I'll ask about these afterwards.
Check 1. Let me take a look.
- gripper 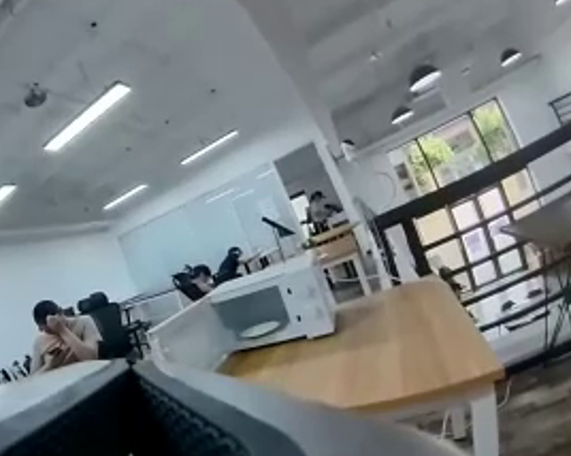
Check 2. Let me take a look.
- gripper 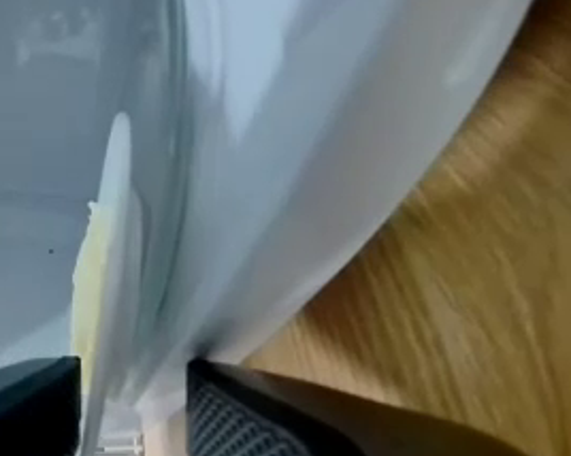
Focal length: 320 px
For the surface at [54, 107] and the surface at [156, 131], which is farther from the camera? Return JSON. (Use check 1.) {"answer": "surface at [156, 131]"}
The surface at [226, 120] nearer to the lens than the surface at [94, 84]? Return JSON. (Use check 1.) {"answer": false}
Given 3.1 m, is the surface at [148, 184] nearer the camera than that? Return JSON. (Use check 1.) {"answer": false}
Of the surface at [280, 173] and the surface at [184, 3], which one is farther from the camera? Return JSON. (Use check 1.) {"answer": "surface at [280, 173]"}
